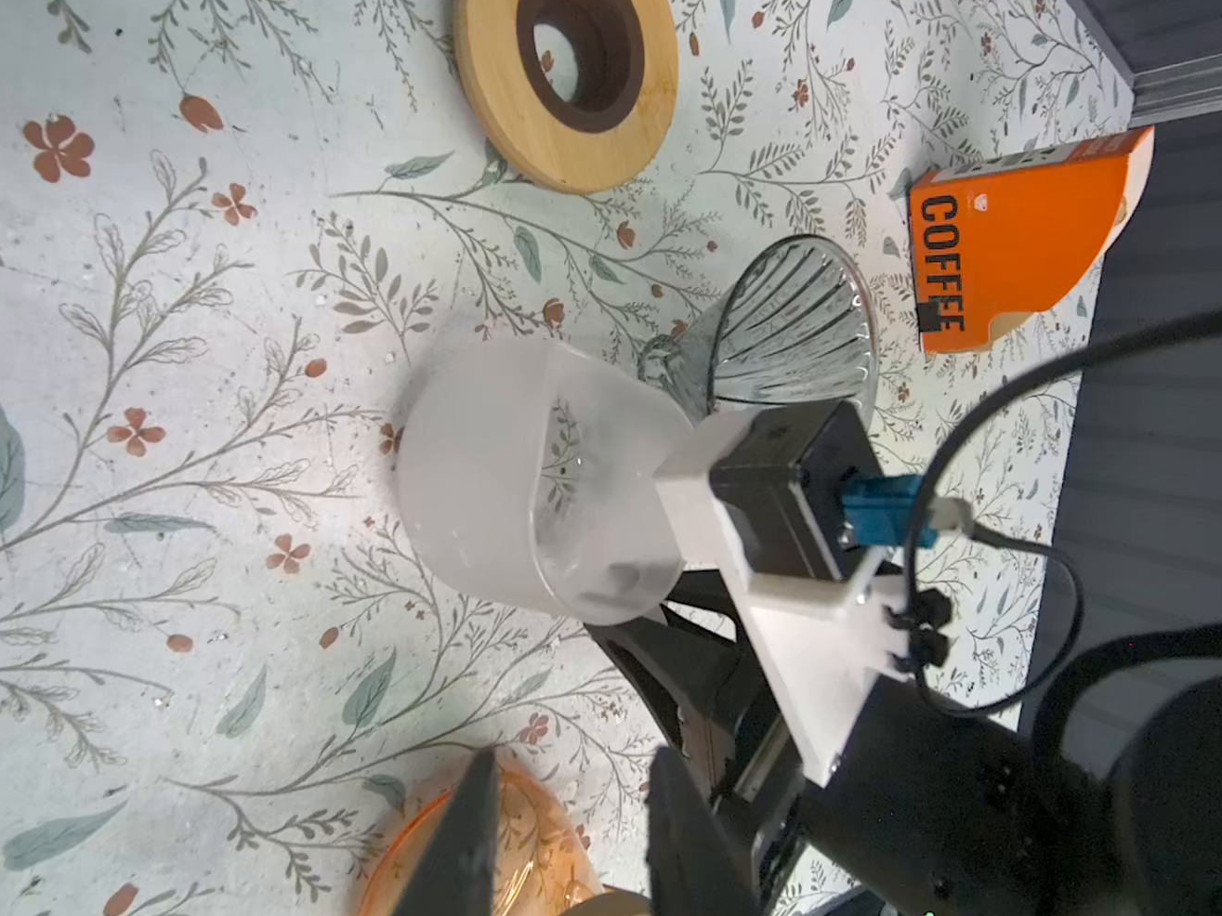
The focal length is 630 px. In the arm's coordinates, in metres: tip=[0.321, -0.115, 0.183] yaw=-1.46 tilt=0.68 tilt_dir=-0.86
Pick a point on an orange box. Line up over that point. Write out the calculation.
Orange box: pixel (1020, 239)
Spot straight below the gripper: (309, 532)
Offset right in the image ≈ 0.403 m
Offset up in the image ≈ 0.130 m
Image right, in the arm's axes = (cos(yaw), sin(yaw)) = (cos(-1.46), sin(-1.46)) = (0.111, -0.994)
Image up, in the arm's axes = (-sin(yaw), cos(yaw)) = (0.994, 0.111)
Move = offset right × image right + offset up × image up = 0.403 × (0.111, -0.994) + 0.130 × (0.994, 0.111) = (0.174, -0.386) m
Target = tip + move = (0.321, -0.115) + (0.174, -0.386) = (0.495, -0.501) m
Length of the move = √(0.174² + (-0.386)²) = 0.423 m
Lined up to begin with (within 0.02 m)? 0.423 ≥ 0.02, so no
